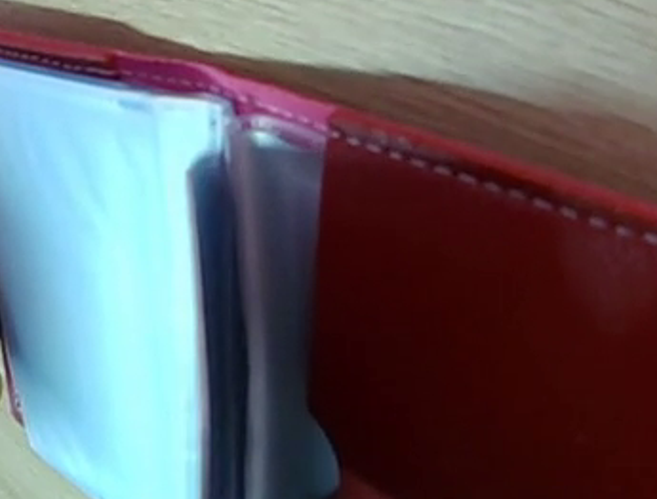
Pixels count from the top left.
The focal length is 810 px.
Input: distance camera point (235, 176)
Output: 4.3 inches.
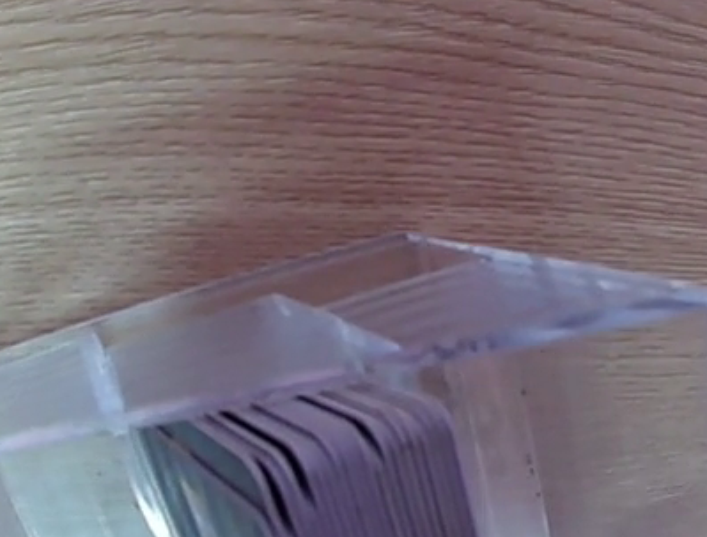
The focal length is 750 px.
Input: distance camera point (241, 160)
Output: 5.0 inches.
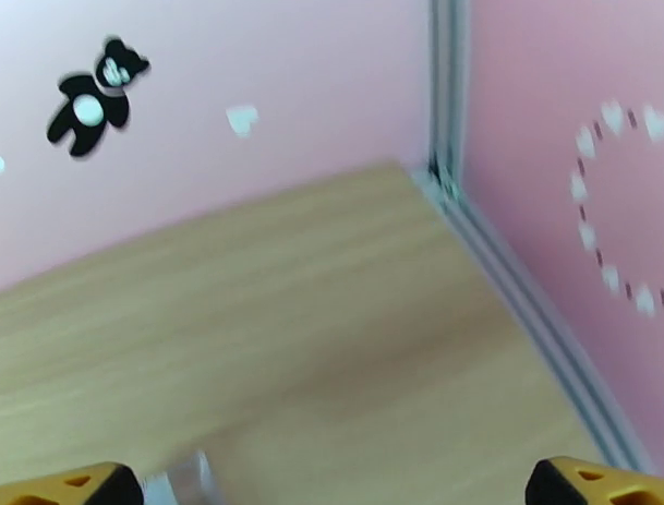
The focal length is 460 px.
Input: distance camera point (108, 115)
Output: 17.2 inches.
